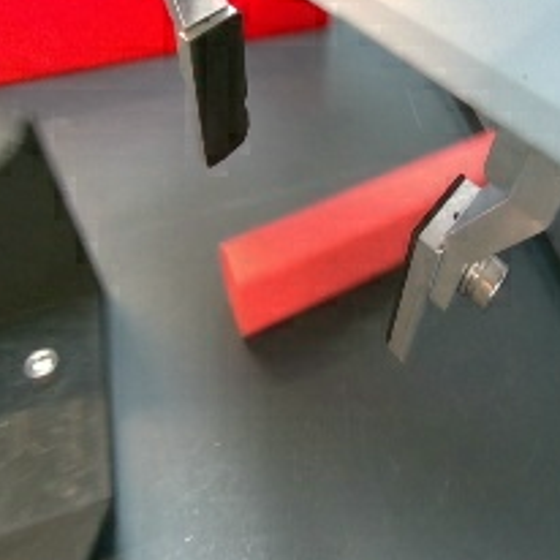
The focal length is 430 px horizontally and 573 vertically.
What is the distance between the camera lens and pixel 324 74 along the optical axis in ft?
0.890

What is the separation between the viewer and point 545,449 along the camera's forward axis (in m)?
0.161

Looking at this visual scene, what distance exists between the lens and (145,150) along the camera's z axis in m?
0.239

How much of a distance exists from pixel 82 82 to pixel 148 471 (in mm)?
196

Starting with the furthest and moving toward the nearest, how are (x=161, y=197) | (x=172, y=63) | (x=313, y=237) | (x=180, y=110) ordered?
1. (x=172, y=63)
2. (x=180, y=110)
3. (x=161, y=197)
4. (x=313, y=237)

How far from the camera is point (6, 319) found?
17.9 centimetres

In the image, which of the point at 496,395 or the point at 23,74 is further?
the point at 23,74

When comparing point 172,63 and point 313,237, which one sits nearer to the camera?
point 313,237

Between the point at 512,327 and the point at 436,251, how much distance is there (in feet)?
0.339

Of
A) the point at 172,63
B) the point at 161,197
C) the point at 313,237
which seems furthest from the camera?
the point at 172,63

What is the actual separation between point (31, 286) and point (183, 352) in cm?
6.4

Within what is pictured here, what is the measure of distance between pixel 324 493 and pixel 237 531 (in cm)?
3.3

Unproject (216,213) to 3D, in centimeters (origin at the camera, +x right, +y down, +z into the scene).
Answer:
(-3.2, -2.5, 21.7)

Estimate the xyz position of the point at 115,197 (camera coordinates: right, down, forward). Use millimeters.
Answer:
(-85, -32, 222)

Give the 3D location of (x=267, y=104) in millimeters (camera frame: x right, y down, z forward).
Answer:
(-7, -79, 258)

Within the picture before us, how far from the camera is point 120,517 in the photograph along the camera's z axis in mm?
150

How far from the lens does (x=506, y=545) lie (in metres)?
0.146

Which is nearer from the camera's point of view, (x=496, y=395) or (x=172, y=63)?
(x=496, y=395)

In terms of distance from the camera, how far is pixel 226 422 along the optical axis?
0.548ft

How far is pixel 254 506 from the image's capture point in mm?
152

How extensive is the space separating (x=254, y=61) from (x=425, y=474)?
0.699 ft

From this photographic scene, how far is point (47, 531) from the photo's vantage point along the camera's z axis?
138 millimetres

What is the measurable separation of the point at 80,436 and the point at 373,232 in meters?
0.129
